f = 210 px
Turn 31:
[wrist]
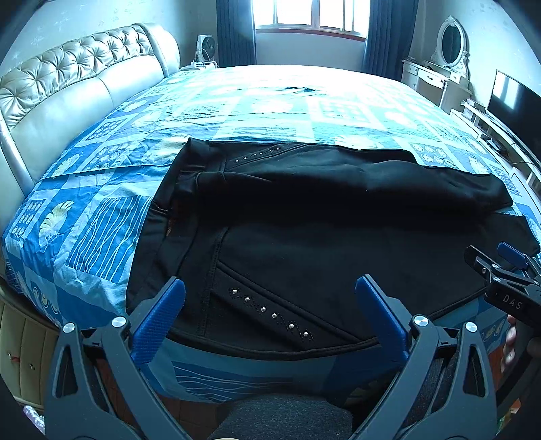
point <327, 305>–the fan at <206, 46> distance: 2836mm
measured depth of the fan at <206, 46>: 1796mm
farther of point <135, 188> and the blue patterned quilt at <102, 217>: point <135, 188>
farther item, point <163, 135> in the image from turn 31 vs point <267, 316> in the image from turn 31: point <163, 135> in the image from turn 31
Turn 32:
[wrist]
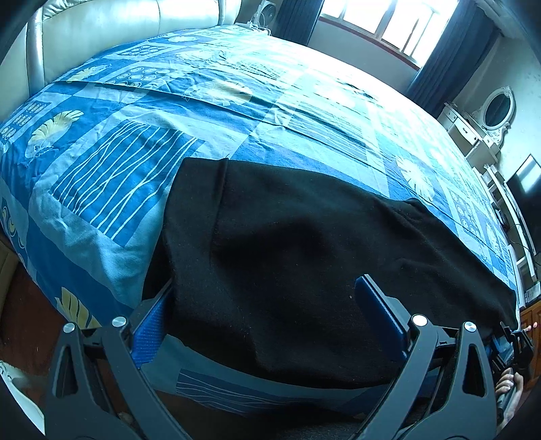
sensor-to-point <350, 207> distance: 192mm
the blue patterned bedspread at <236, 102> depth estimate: 316mm
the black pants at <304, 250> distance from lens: 161mm
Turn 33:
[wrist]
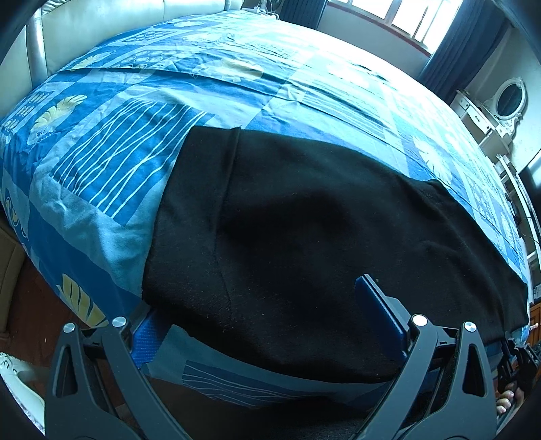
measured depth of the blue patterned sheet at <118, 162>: 155mm
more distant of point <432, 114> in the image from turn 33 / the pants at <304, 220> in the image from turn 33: point <432, 114> in the image from turn 33
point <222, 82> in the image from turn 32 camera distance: 356mm
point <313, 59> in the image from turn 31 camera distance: 2293mm
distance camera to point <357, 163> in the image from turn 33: 175mm
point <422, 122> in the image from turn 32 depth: 788mm
